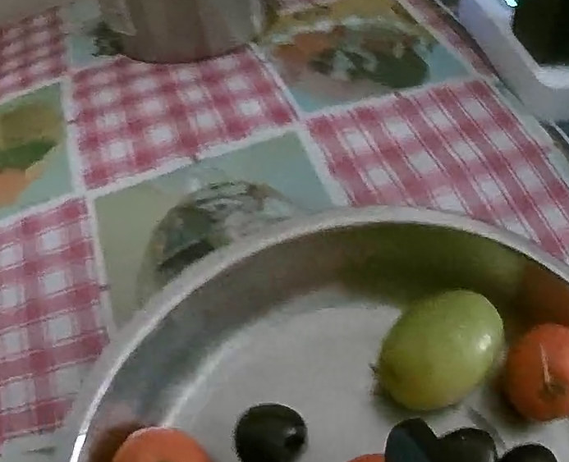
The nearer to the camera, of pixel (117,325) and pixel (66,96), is pixel (117,325).
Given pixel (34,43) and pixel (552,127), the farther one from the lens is pixel (34,43).
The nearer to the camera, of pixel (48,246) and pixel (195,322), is pixel (195,322).
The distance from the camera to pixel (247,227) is 24cm.
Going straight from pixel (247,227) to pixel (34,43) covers 28cm.
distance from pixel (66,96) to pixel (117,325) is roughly 18cm
